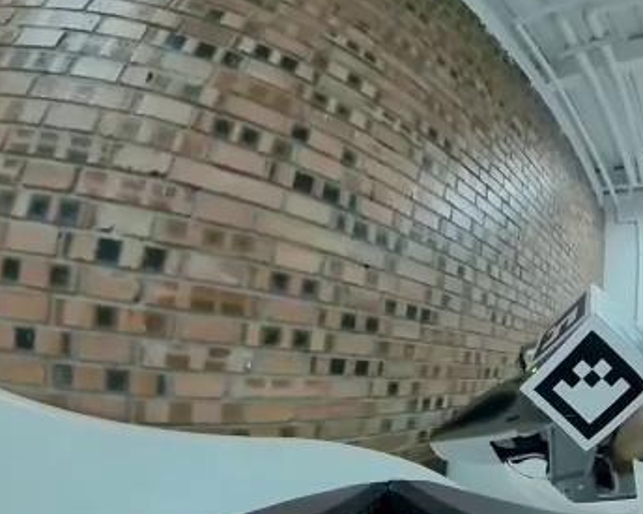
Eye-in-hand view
How far is the surface at column 453, row 449 to the surface at column 615, row 271? Report lengths in cm.
Around 345.7 centimeters.

Where along the depth axis is the surface at column 242, row 150, counting from the camera? Report lengths in cm.
About 61.6 centimeters.

The surface at column 468, row 206 and the surface at column 453, row 449: which of them is farther from the lens?
Looks like the surface at column 468, row 206.

Order the surface at column 615, row 271 and the surface at column 556, row 384 by distance to the camera: which is closest?
The surface at column 556, row 384 is the nearer one.

What depth would a depth sensor at the camera report for the surface at column 197, row 326? Report lengths in cm.
About 53.9 centimeters from the camera.

Looking at this photo, what's the depth of the surface at column 503, row 389? Report lengths in cm.
It's 19.0 centimeters away.

